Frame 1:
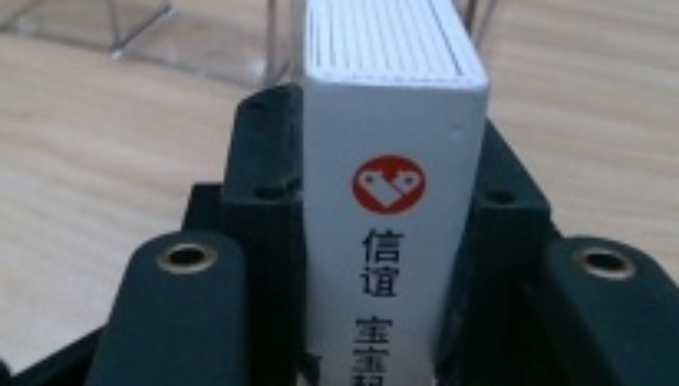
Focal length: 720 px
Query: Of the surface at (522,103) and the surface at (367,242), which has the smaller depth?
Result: the surface at (367,242)
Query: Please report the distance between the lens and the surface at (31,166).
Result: 28.0 centimeters
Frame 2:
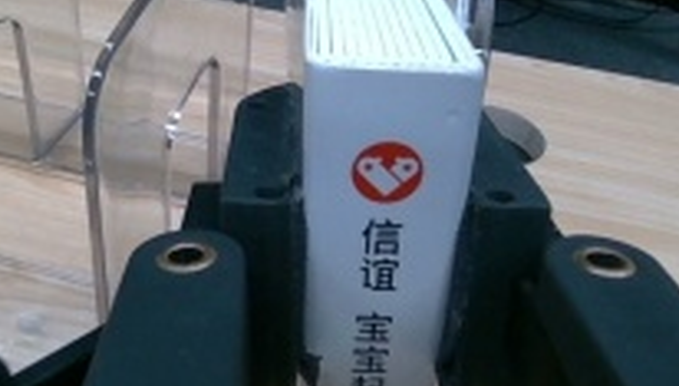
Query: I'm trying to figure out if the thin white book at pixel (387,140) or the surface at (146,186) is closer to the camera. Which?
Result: the thin white book at pixel (387,140)
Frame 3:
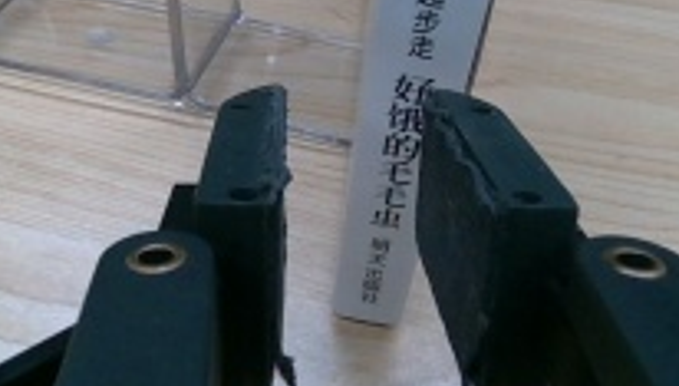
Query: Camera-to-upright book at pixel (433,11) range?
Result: 9.9 centimeters
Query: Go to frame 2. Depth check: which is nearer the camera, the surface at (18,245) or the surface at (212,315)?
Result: the surface at (212,315)
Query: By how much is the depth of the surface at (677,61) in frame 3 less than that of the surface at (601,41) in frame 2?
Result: 154.6 centimeters
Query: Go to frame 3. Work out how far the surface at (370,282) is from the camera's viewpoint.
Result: 16.4 centimeters
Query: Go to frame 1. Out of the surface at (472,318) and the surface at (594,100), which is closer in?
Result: the surface at (472,318)
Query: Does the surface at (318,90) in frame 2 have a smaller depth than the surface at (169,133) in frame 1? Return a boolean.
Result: true
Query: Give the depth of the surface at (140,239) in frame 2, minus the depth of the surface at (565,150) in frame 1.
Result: -9.1 centimeters
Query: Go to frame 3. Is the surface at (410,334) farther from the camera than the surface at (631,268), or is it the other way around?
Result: the surface at (410,334)
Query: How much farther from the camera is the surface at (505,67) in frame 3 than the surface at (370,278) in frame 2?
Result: 15.7 centimeters
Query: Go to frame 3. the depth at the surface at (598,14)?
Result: 25.6 centimeters
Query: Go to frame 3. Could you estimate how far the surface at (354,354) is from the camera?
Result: 16.8 centimeters
